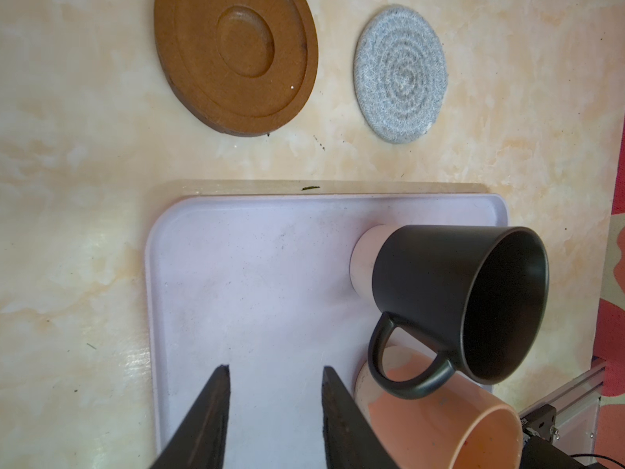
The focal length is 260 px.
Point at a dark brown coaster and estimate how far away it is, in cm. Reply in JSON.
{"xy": [237, 47], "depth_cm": 17.5}
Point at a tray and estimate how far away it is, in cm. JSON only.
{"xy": [255, 304], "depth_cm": 20.2}
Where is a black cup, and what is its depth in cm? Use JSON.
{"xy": [454, 284], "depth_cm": 14.6}
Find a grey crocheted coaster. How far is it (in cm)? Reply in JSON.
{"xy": [399, 61], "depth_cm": 22.8}
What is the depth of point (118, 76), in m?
0.15
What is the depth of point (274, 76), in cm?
18.3
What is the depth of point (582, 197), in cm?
40.5
